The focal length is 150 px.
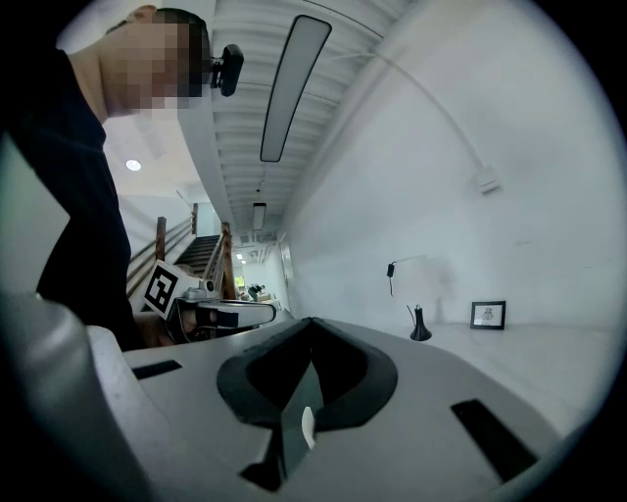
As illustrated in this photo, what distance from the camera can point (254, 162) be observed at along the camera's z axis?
5.621 feet

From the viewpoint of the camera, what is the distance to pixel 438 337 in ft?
1.49

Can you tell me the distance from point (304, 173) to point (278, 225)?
2030 mm

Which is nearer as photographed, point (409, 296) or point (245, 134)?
point (409, 296)

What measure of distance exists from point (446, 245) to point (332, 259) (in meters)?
1.11

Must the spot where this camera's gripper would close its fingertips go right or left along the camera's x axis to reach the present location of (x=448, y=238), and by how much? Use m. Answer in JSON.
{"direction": "right", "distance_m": 0.635}

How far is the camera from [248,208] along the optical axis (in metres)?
2.92

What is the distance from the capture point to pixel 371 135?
85.4 centimetres

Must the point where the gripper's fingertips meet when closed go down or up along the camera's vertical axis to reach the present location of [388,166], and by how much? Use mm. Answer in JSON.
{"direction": "up", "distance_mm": 560}

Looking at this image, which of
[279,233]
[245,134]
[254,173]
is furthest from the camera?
[279,233]

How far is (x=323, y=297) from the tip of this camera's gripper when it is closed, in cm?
183.1

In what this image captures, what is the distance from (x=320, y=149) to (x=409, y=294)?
1.70m

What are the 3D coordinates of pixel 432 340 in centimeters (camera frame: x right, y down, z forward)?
(50.2, 38.9, 45.3)

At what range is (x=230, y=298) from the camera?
246.6cm

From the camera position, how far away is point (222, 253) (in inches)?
99.59

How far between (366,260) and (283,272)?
3.18 meters

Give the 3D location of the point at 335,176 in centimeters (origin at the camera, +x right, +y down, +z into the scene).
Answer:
(22.7, -68.6, 134.7)

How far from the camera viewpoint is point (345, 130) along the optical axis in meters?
1.09

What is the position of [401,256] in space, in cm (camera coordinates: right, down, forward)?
(52.9, 5.3, 80.1)

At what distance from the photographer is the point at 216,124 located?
102.2 cm

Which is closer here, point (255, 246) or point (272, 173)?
point (272, 173)

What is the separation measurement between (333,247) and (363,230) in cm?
48.8

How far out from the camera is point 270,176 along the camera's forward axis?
209.3 centimetres

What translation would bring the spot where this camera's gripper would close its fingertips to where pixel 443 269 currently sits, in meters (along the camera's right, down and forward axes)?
(0.637, 0.051, 0.462)

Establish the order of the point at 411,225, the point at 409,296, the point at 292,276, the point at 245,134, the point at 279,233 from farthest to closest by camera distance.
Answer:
the point at 279,233
the point at 292,276
the point at 245,134
the point at 411,225
the point at 409,296

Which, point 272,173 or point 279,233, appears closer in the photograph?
point 272,173

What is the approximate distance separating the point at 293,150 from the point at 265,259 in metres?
3.95
